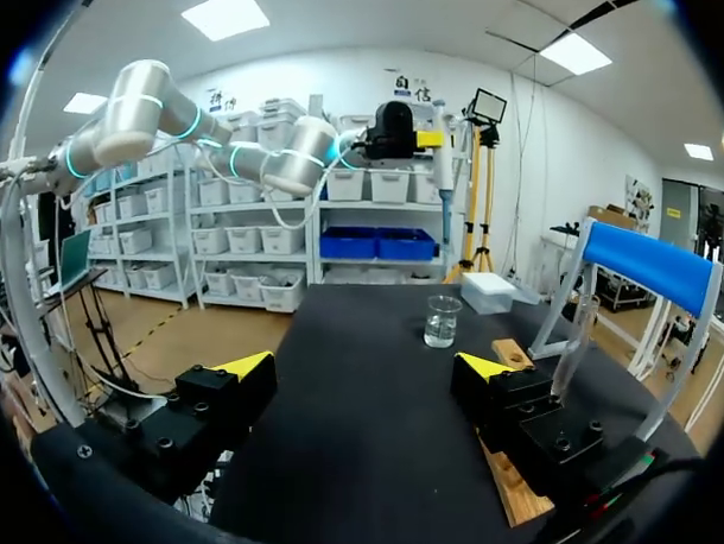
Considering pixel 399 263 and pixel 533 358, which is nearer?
pixel 533 358

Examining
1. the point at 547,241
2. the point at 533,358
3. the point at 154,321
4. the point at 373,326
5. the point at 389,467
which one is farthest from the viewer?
the point at 547,241

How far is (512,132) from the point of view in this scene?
200.4 centimetres

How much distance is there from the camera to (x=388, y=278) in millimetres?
2158

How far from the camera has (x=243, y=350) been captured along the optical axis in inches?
61.35

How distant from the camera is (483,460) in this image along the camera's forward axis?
205mm

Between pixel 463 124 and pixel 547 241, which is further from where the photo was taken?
pixel 547 241

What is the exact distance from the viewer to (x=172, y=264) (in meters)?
2.27

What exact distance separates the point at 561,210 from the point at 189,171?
3969mm

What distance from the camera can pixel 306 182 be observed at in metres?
0.48

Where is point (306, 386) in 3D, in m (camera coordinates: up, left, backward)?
(-0.173, 0.084, -0.344)

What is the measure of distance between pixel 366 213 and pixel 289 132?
3.416ft

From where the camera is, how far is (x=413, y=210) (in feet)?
7.57

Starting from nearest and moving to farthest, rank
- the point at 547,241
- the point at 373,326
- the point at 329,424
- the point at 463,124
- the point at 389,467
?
the point at 389,467
the point at 329,424
the point at 373,326
the point at 463,124
the point at 547,241

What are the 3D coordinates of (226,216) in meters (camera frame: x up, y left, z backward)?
(0.566, 1.411, -2.284)

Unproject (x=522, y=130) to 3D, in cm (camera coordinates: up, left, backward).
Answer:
(153.6, -174.4, -198.1)

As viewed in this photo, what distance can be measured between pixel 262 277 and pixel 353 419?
1.86 meters

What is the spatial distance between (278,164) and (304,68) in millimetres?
2333

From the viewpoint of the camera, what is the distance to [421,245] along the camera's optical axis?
1774mm

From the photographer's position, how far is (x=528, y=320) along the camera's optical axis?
1.666ft

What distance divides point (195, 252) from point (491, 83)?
3442 mm

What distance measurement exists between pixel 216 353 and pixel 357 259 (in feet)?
4.12

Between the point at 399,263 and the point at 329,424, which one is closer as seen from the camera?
the point at 329,424
